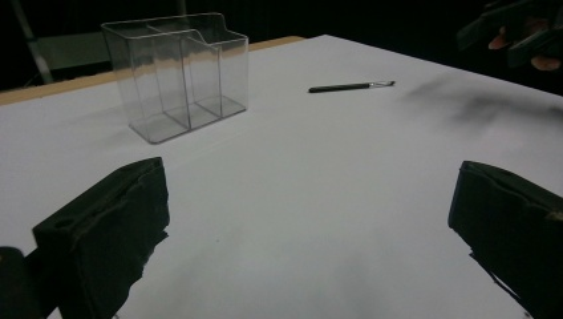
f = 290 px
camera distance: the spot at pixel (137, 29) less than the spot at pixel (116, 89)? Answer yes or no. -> yes
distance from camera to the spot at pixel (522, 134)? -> I'd estimate 35.4 centimetres.
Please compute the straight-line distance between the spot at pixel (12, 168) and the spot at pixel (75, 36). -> Just about 152.2 centimetres.
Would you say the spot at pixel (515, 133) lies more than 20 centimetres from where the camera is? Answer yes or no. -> yes
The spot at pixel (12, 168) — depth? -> Somewhere near 24.7 centimetres.
